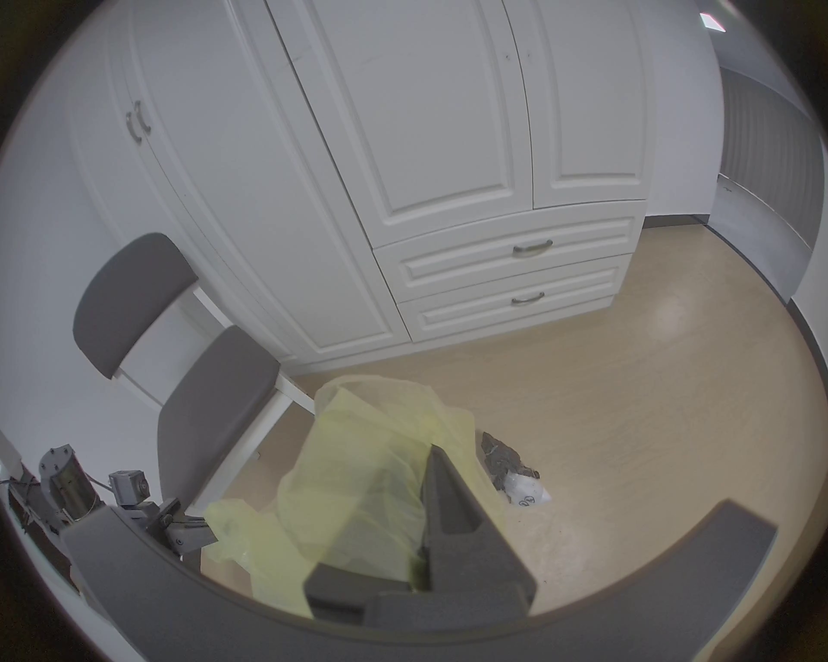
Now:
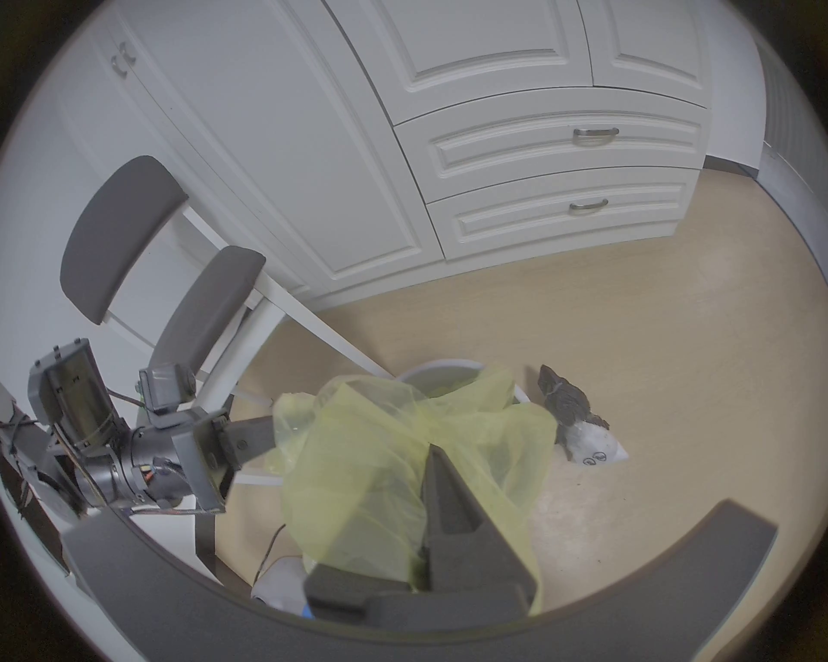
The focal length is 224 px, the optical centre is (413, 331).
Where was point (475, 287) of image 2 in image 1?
[437, 363]
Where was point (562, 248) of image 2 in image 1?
[509, 329]
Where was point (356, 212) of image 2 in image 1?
[341, 307]
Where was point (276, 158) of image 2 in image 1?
[278, 261]
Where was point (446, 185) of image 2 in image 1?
[412, 291]
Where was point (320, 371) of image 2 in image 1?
[305, 431]
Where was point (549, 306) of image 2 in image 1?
[495, 380]
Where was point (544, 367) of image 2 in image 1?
[484, 434]
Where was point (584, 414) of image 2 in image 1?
[515, 469]
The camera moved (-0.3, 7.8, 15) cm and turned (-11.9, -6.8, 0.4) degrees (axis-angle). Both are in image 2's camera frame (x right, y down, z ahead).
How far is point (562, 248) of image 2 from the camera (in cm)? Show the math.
Same point in image 1: (509, 329)
Lens distortion: too large to triangulate
Estimated depth: about 56.1 cm
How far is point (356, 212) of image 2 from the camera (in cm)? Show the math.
Same point in image 1: (341, 307)
Lens distortion: too large to triangulate
Estimated depth: about 48.6 cm
